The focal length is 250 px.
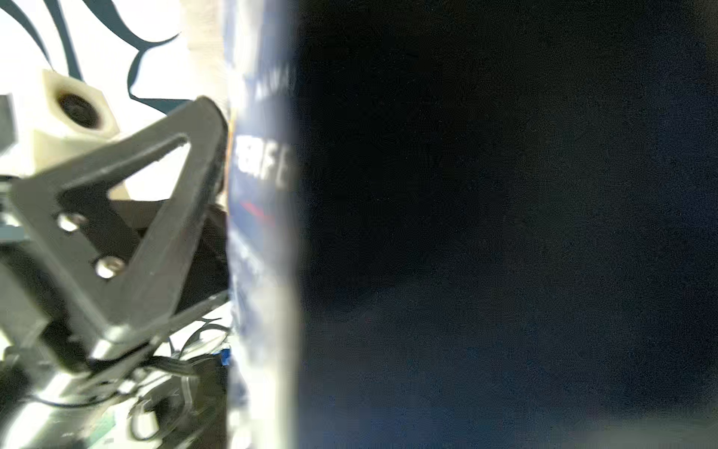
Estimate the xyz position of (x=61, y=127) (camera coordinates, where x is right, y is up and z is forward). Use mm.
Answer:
(-140, 45, 122)

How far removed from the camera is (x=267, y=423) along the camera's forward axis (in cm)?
6.3

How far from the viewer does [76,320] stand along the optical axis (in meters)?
0.073

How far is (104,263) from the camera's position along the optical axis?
78mm

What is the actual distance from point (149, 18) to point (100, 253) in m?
0.468

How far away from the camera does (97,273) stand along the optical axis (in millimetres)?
76

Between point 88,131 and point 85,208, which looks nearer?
point 85,208

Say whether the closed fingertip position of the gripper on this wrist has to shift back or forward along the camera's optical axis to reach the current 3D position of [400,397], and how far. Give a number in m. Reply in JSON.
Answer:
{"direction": "back", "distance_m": 0.031}

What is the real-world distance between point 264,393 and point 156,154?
0.250 feet

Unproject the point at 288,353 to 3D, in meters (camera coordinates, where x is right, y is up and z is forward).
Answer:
(-0.016, -0.033, 0.069)

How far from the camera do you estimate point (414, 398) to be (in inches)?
2.50

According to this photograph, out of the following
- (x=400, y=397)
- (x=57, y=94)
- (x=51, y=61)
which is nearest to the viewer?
(x=400, y=397)

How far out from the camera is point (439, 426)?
63mm

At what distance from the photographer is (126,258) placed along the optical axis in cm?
8.2

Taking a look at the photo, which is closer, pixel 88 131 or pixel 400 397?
pixel 400 397

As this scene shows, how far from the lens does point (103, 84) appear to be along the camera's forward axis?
375 millimetres

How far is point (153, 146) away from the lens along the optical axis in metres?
0.080

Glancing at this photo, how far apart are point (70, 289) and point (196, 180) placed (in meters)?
0.045

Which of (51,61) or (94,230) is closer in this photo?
(94,230)

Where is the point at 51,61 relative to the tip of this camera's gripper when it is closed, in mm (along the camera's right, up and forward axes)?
(-408, 262, 249)

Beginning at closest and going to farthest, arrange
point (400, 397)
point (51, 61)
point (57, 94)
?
point (400, 397) < point (57, 94) < point (51, 61)

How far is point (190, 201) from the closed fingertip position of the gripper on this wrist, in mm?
78

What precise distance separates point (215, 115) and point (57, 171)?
5.0cm

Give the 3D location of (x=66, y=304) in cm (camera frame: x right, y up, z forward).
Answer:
(-8.3, -2.1, 7.4)

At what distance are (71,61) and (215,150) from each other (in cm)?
48.0
